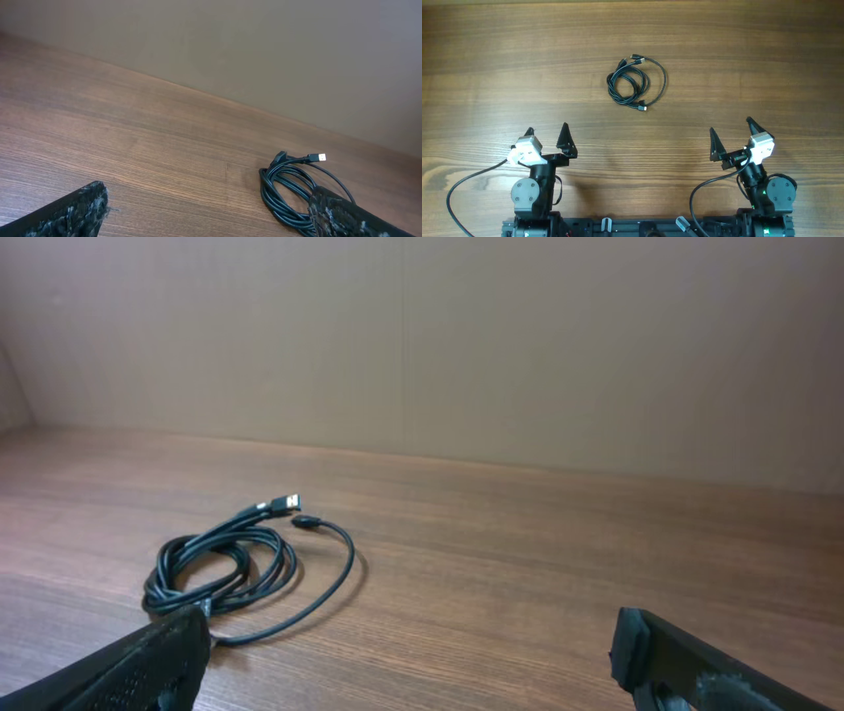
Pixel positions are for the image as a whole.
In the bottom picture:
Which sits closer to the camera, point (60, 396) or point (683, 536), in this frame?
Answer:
point (683, 536)
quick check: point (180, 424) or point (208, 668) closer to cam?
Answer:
point (208, 668)
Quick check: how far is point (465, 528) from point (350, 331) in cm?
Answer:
33.9 centimetres
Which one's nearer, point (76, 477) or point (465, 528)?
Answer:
point (465, 528)
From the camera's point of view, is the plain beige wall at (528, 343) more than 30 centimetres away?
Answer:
yes
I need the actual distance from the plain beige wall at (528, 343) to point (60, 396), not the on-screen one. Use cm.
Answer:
89.6 centimetres
